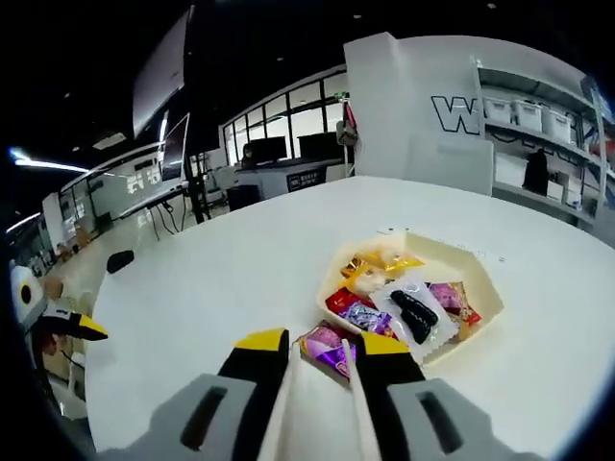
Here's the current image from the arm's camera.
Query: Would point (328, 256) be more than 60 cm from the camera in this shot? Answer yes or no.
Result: No.
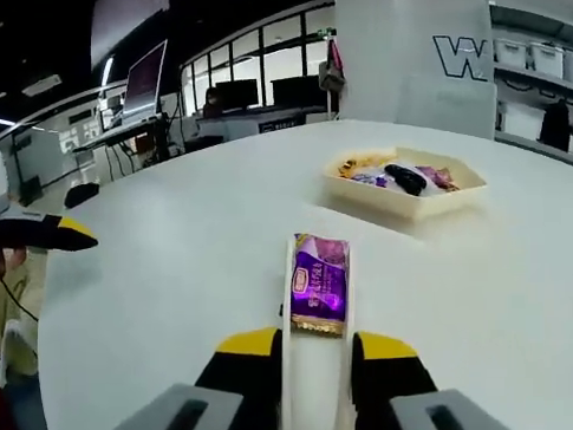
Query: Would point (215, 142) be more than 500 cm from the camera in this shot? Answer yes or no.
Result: No.
